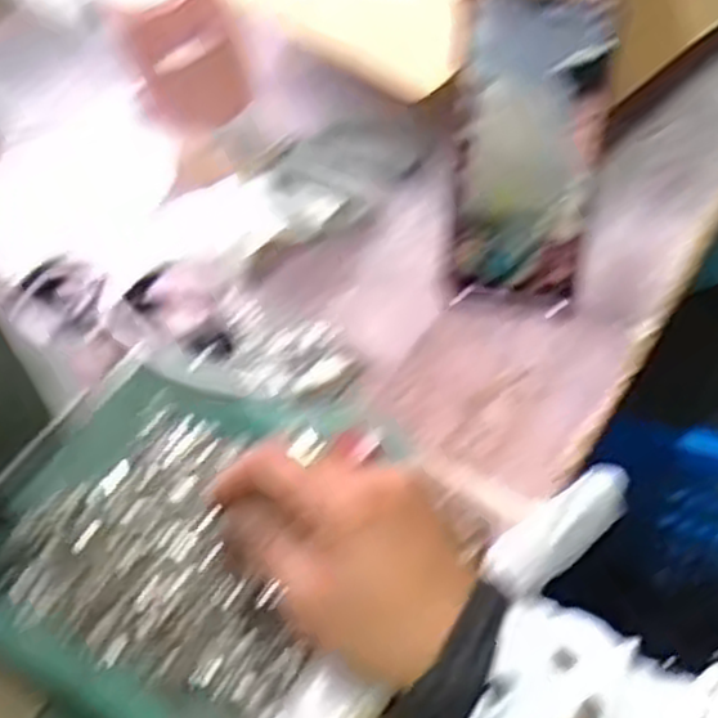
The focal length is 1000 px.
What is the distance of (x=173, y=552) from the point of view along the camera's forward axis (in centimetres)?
42.0

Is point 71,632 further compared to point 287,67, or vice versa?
point 287,67

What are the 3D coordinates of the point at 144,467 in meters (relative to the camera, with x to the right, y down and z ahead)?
(-0.093, 0.048, 0.445)

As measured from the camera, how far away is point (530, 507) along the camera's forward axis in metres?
0.50

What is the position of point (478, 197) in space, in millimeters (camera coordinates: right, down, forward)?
(64, -86, 541)

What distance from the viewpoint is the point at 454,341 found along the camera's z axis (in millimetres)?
562

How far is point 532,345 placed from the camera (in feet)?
1.82

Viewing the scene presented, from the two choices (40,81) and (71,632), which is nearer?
(71,632)

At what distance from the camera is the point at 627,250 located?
23.39 inches

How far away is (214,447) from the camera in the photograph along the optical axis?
45.0cm

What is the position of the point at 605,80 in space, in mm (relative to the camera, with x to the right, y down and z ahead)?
(121, -135, 493)

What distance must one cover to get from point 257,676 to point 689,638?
2.547 ft

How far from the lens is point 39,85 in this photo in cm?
68.6

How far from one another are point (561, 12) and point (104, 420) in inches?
11.15

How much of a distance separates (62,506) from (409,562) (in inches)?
6.51

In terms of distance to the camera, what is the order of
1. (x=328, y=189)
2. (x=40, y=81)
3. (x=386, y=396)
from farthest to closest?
(x=40, y=81)
(x=328, y=189)
(x=386, y=396)

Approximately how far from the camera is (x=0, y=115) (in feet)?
2.17

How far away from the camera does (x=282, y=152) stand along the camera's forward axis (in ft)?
2.09

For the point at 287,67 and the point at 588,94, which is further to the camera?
the point at 287,67

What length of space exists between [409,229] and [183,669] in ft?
0.99

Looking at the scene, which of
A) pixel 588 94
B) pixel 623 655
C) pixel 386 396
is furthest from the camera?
pixel 386 396

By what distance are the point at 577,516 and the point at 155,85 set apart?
0.32 metres

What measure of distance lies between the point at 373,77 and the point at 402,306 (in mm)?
161
